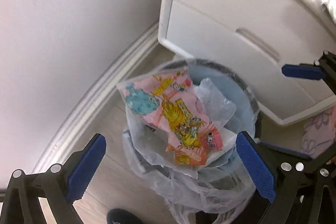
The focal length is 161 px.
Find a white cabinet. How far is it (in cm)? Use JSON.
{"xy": [237, 6], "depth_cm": 20.3}
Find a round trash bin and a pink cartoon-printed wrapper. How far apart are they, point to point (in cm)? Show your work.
Round trash bin: pixel (247, 91), depth ≈ 30.1 cm
Pink cartoon-printed wrapper: pixel (172, 112), depth ≈ 26.1 cm
Difference in the image plane ≈ 15.8 cm
Depth difference = 30.1 - 26.1 = 4.0 cm
Straight-line distance = √(difference in the image plane² + depth difference²) = √(15.8² + 4.0²) = 16.3 cm
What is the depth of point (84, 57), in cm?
34.9
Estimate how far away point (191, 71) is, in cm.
31.5
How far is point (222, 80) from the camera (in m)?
0.314
